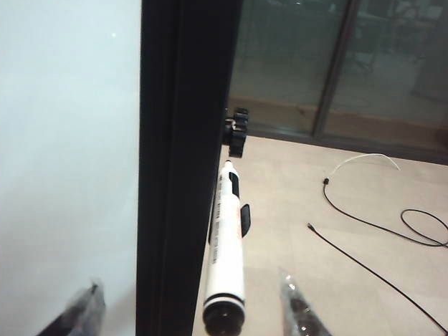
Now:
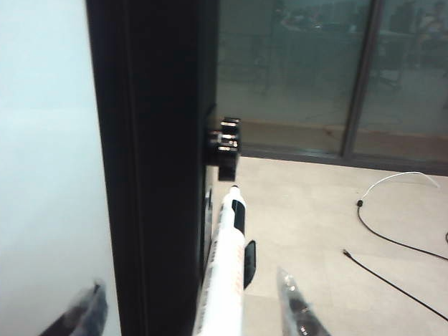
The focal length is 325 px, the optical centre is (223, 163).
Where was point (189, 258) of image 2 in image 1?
[203, 213]
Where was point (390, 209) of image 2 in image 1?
[353, 187]
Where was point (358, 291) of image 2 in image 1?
[319, 260]
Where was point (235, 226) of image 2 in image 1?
[233, 192]
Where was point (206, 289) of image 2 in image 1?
[216, 236]
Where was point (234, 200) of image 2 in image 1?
[229, 172]
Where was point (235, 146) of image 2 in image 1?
[244, 131]
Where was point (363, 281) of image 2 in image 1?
[324, 252]
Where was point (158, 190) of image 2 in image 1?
[185, 160]
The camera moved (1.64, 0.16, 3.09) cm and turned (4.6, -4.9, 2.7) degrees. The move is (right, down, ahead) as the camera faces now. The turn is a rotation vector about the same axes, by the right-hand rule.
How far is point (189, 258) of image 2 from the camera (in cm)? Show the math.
Same point in image 1: (203, 213)
Lens distortion: small
Corrected for the turn = (203, 213) rotated by (-4.6, 4.9, -2.7) degrees = (234, 240)
Disparity in x = 234 - 189 = 45 px
Pixels from centre = 234 - 223 = 11 px
Depth = (focal length * move right - pixels from centre * move ahead) / disparity = (325 * 1.64 - 11 * 3.09) / 45 = (533 - 33.99) / 45 = 499.01 / 45 = 11.1 cm
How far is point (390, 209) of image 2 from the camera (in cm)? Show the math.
Same point in image 1: (353, 187)
Lens distortion: small
Corrected for the turn = (353, 187) rotated by (-4.6, 4.9, -2.7) degrees = (389, 208)
Disparity in x = 389 - 390 = -1 px, too small to triangulate
Depth ≈ 179.5 cm
